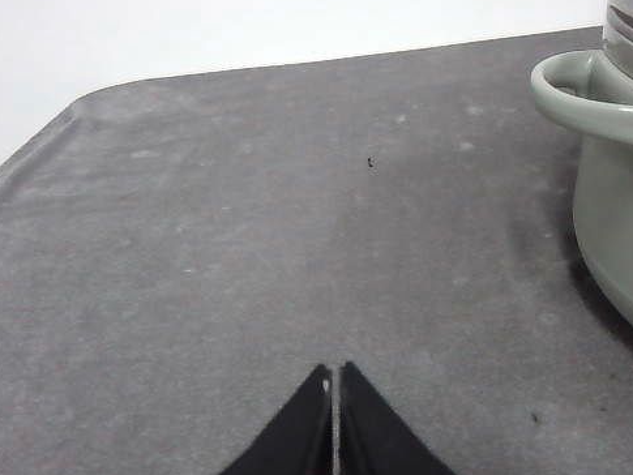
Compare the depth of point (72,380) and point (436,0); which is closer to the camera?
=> Point (72,380).
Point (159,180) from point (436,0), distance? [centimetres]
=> 39.7 cm.
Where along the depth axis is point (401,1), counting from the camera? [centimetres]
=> 68.8 cm.
